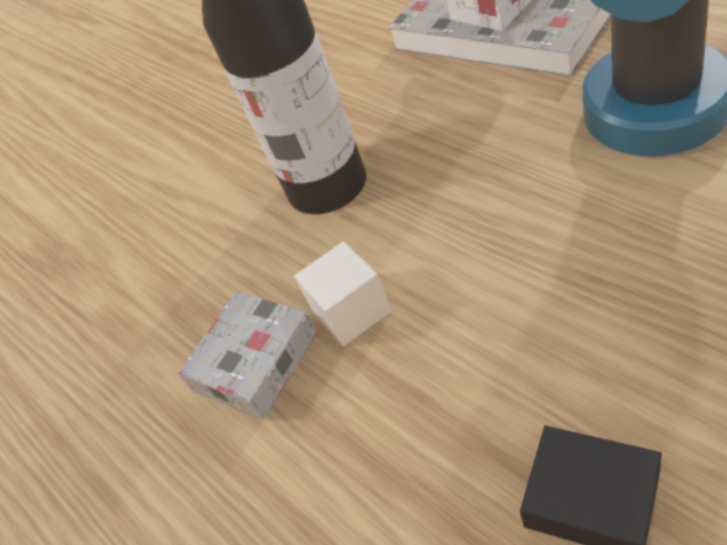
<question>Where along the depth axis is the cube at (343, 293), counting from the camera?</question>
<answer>Somewhere near 54.1cm.</answer>
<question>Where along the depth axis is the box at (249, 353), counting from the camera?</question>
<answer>Somewhere near 55.3cm.</answer>
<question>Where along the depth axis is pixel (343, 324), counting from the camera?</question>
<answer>Somewhere near 55.4cm.</answer>
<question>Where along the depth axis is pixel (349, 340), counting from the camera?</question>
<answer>Somewhere near 56.9cm.</answer>
